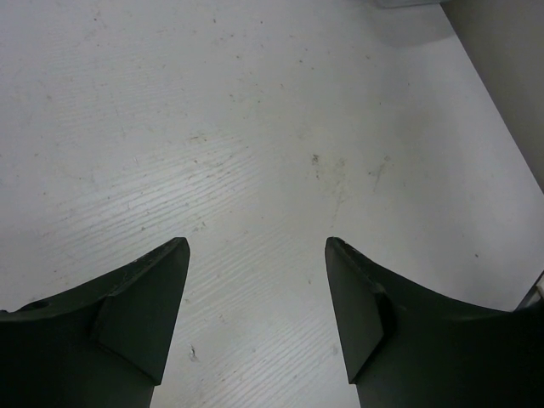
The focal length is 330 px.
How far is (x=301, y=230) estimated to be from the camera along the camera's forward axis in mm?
292

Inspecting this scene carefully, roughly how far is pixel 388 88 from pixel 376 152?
0.10 meters

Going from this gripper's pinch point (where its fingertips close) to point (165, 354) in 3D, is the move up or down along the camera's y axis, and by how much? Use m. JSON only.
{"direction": "down", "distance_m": 0.036}

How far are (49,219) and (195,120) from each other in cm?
12.9

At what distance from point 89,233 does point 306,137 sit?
206 mm

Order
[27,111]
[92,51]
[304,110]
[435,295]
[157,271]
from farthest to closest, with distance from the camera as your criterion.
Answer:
[304,110] > [92,51] > [27,111] > [157,271] > [435,295]

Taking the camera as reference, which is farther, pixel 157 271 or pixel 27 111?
pixel 27 111

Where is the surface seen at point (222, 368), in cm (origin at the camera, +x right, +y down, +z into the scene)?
(-3.1, 11.3, 23.3)

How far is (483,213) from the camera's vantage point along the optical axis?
16.57 inches

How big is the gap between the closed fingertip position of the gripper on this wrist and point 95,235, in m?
0.13

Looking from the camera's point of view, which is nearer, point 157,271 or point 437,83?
point 157,271

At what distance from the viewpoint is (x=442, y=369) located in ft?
0.18

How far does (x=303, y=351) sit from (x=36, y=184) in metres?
0.23

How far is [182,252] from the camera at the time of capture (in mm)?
141

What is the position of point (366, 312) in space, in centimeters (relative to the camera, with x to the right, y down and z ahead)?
(2.7, 2.8, 8.8)

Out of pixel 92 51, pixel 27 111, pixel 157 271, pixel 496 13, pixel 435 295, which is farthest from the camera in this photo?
pixel 496 13

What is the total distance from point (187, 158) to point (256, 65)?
0.12 m

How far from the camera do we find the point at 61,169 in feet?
0.72

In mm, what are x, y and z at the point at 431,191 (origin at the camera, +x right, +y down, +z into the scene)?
(194, -20, 386)

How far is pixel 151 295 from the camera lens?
104 mm

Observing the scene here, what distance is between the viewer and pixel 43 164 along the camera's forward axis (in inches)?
8.46

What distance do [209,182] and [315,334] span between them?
0.499 feet

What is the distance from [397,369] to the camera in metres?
0.07

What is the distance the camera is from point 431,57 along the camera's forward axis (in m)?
0.46

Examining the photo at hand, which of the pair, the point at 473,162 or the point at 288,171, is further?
the point at 473,162

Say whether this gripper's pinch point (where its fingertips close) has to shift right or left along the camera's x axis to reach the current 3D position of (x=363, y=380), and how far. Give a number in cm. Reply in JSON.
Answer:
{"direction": "right", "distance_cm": 3.2}

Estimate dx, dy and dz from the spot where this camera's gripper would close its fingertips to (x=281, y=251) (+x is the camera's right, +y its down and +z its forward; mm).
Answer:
(18, 19, 128)
